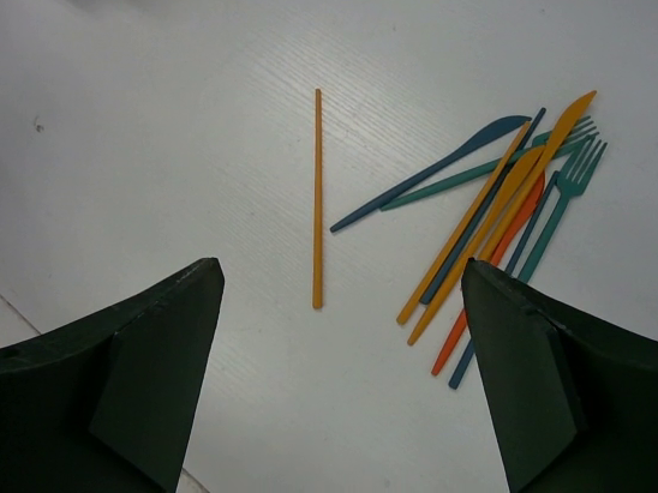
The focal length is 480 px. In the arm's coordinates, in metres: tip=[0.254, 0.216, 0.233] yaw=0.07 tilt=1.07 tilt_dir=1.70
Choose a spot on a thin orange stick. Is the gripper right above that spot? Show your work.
Thin orange stick: at (317, 304)
Going straight down, the gripper lands at: (380, 291)
Error right in the picture: about -0.050 m
Error up in the picture: about -0.010 m
Picture right, in the arm's axes = (cos(yaw), sin(yaw)) = (cos(0.07), sin(0.07)) = (0.998, 0.070)
Picture up, in the arm's axes = (-sin(yaw), cos(yaw)) = (-0.070, 0.998)
Move = error right * picture right + error up * picture up = -0.050 * (0.998, 0.070) + (-0.010) * (-0.070, 0.998) = (-0.049, -0.013) m
New position = tip + move = (0.254, 0.216) + (-0.049, -0.013) = (0.205, 0.203) m
Length of the move = sqrt((-0.049)^2 + (-0.013)^2) = 0.051 m
Lined up (within 0.02 m)? 0.051 >= 0.02, so no
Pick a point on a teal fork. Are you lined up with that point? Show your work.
Teal fork: at (574, 178)
Going straight down, the gripper lands at: (380, 291)
Error right in the picture: about 0.154 m
Error up in the picture: about 0.085 m
Picture right, in the arm's axes = (cos(yaw), sin(yaw)) = (cos(0.07), sin(0.07)) = (0.998, 0.070)
Picture up, in the arm's axes = (-sin(yaw), cos(yaw)) = (-0.070, 0.998)
Move = error right * picture right + error up * picture up = 0.154 * (0.998, 0.070) + 0.085 * (-0.070, 0.998) = (0.148, 0.096) m
New position = tip + move = (0.254, 0.216) + (0.148, 0.096) = (0.402, 0.312) m
Length of the move = sqrt(0.148^2 + 0.096^2) = 0.176 m
Lined up (within 0.02 m)? 0.176 >= 0.02, so no
